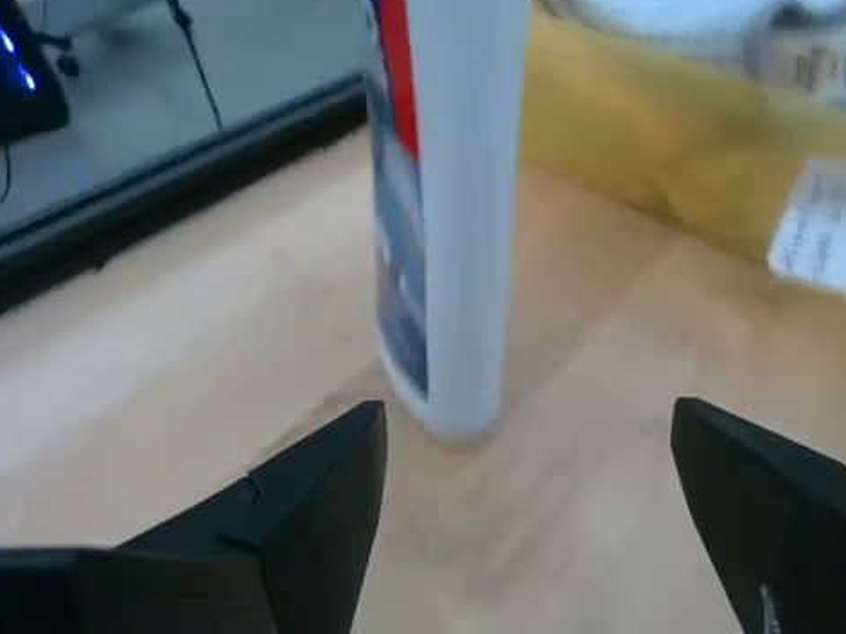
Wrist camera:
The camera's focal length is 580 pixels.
I need to move sideways to line up with the white bottle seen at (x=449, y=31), and the move is 13 millimeters to the left.
